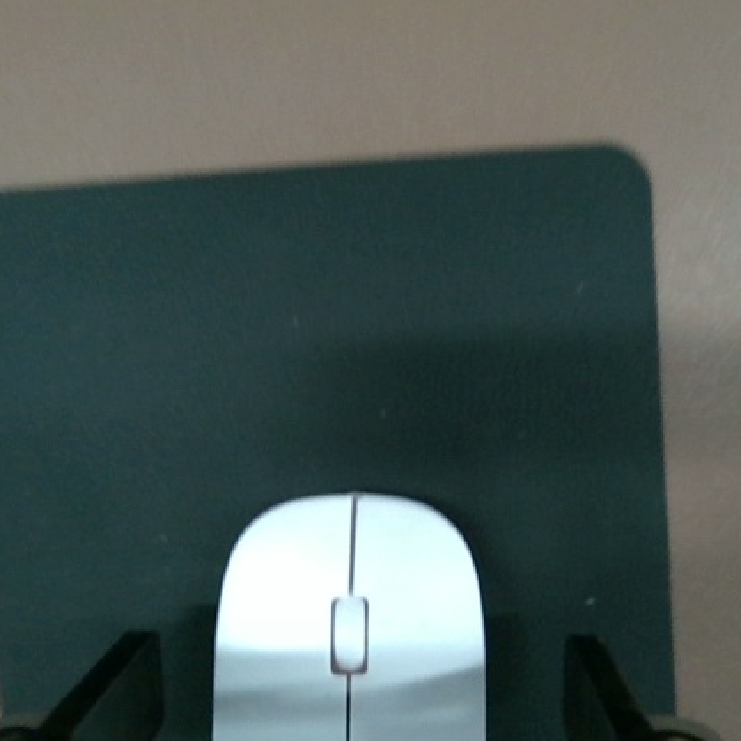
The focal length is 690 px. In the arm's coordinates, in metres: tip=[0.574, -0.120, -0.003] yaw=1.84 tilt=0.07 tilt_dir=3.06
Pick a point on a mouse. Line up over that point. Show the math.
Mouse: pixel (348, 665)
Going straight down, the gripper lands at: (363, 675)
Gap right in the picture: about -0.001 m
Gap up in the picture: about 0.012 m
Picture right, in the arm's axes = (cos(yaw), sin(yaw)) = (cos(1.84), sin(1.84)) = (-0.266, 0.964)
Picture up, in the arm's axes = (-sin(yaw), cos(yaw)) = (-0.964, -0.266)
Move = gap right * picture right + gap up * picture up = -0.001 * (-0.266, 0.964) + 0.012 * (-0.964, -0.266) = (-0.011, -0.004) m
New position = tip + move = (0.574, -0.120) + (-0.011, -0.004) = (0.563, -0.124) m
Length of the move = sqrt((-0.011)^2 + (-0.004)^2) = 0.012 m
Lined up before moving (within 0.02 m)? 0.012 < 0.02, so yes
